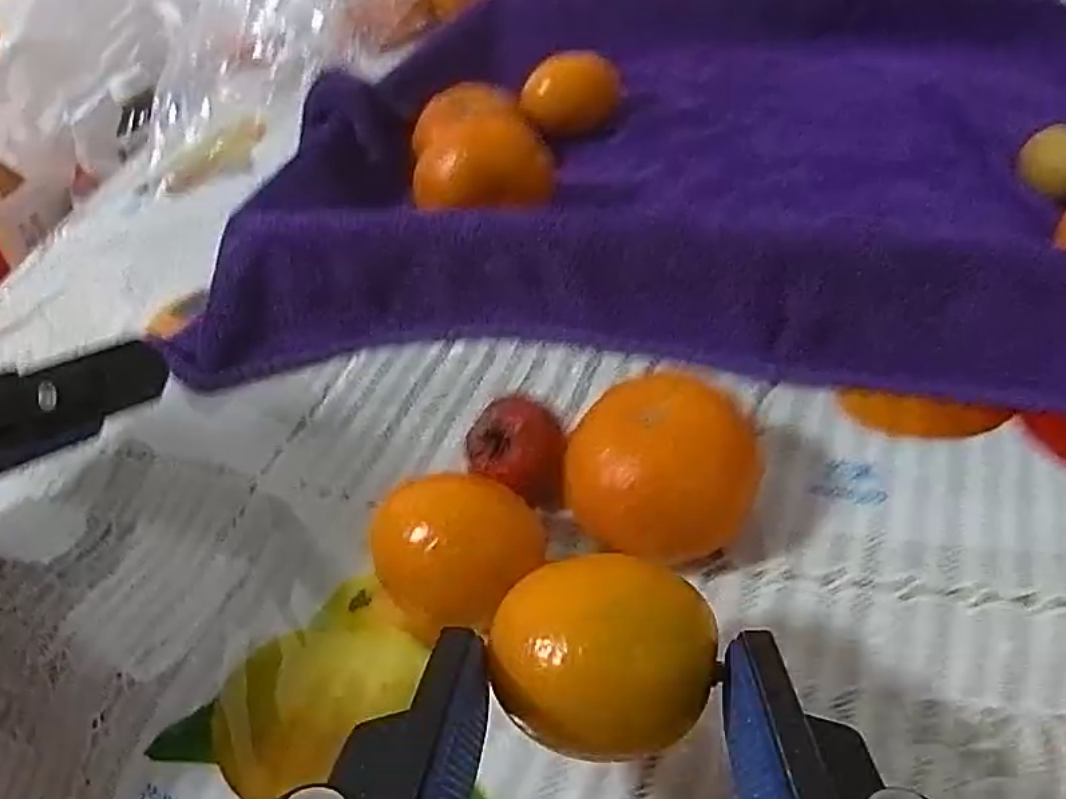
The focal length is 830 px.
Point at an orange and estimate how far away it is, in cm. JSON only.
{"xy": [601, 657], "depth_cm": 11.1}
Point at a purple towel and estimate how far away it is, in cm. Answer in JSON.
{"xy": [792, 229], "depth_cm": 17.8}
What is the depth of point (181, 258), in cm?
31.8
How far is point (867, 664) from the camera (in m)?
0.146
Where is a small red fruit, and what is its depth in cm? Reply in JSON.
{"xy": [514, 443], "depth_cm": 17.8}
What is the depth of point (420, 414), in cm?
21.9
